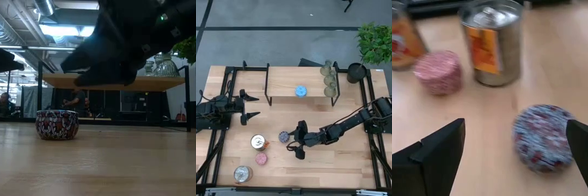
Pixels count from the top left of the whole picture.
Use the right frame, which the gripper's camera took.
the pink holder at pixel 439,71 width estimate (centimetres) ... 6
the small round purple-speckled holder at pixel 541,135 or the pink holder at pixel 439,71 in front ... small round purple-speckled holder
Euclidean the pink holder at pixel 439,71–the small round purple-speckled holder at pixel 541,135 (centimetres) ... 15
